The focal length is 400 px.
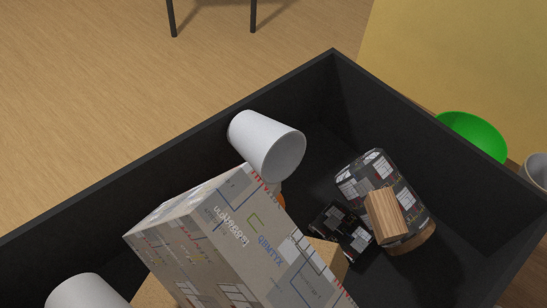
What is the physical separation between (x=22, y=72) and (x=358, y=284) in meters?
1.70

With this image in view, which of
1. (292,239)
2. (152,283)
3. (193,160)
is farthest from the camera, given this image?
(193,160)

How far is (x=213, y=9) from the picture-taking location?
204.8cm

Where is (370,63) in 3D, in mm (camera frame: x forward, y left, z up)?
(1025, -251, 235)

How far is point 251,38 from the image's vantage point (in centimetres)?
192.6

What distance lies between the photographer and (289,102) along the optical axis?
26.01 inches

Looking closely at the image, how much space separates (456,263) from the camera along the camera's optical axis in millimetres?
625

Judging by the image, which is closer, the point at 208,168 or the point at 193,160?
the point at 193,160

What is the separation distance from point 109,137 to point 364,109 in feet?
3.72

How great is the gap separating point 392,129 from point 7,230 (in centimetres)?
122.8

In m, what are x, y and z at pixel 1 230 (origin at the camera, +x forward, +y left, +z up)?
(1.246, 0.857, -0.240)

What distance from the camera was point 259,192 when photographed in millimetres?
276

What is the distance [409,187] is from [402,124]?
0.11 meters

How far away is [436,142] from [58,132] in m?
1.39

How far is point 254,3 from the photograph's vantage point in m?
1.82

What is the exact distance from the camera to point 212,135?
56.4 centimetres

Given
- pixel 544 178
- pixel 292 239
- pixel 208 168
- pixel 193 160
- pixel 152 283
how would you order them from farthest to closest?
pixel 544 178
pixel 208 168
pixel 193 160
pixel 152 283
pixel 292 239

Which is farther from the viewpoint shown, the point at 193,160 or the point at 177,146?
the point at 193,160

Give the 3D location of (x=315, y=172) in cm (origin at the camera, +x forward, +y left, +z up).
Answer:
(71.2, -7.6, -3.2)

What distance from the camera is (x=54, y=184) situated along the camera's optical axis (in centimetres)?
135.9

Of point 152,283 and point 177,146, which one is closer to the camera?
point 152,283

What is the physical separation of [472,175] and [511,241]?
10.5cm

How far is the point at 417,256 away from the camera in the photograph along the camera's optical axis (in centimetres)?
62.7
